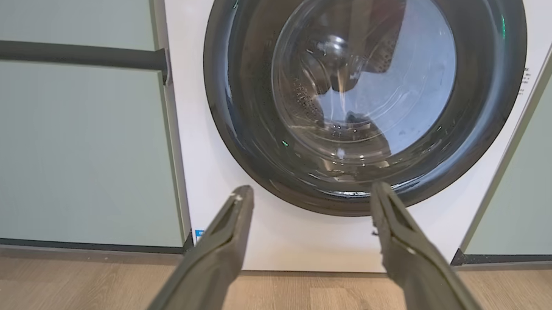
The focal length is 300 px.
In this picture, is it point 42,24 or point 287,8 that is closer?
point 287,8

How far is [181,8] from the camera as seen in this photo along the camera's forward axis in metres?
0.43

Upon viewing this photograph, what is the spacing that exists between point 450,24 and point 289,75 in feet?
0.84

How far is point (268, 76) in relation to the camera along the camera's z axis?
0.47m

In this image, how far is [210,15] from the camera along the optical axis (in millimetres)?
410

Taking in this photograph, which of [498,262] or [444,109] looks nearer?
[444,109]

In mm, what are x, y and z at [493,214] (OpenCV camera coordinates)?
(493, 138, 608)

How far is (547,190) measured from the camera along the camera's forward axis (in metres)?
0.57

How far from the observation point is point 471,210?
586 millimetres

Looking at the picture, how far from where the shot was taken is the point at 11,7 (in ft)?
1.48

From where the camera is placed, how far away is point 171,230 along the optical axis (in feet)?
2.18

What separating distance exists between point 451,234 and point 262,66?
55.0 centimetres

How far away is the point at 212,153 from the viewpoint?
1.785 ft

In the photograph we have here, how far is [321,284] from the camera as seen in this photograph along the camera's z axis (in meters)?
0.69

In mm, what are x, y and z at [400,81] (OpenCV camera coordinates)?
(209, -125, 475)

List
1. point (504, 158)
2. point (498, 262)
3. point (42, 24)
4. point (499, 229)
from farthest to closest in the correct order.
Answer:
1. point (498, 262)
2. point (499, 229)
3. point (504, 158)
4. point (42, 24)

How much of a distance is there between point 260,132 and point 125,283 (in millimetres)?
498

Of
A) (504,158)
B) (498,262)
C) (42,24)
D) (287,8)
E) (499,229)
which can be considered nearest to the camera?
(287,8)

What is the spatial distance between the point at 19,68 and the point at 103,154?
0.575 ft

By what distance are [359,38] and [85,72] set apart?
0.43 meters

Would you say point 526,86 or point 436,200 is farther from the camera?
point 436,200

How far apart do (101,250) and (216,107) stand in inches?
20.12

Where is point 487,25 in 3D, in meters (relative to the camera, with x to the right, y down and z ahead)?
(0.309, -0.192, 0.391)
